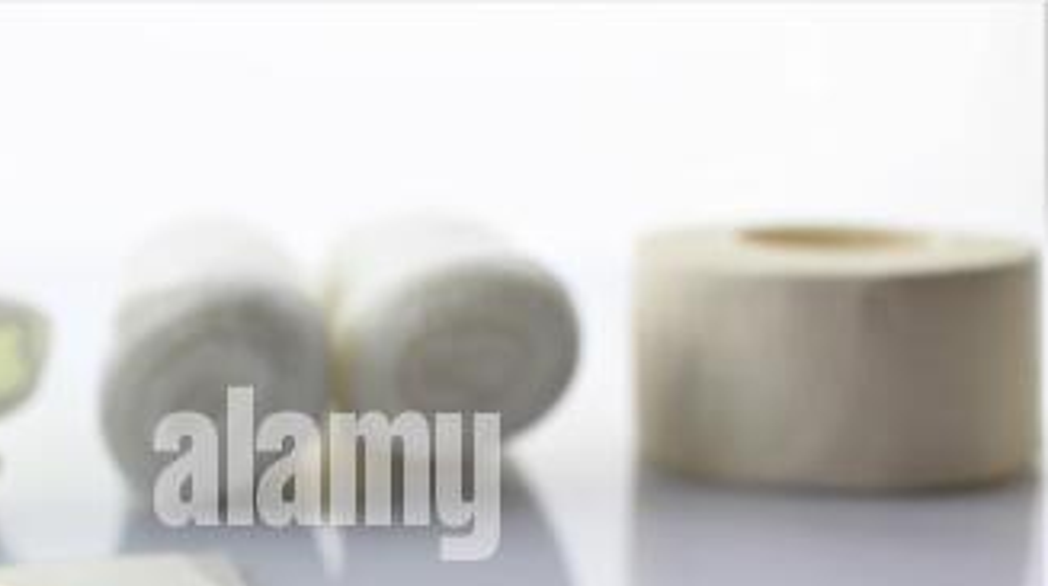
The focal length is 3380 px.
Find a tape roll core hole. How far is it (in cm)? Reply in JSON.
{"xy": [831, 238], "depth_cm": 50.0}
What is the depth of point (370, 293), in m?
0.473
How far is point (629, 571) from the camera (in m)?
0.434
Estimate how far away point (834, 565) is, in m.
0.431
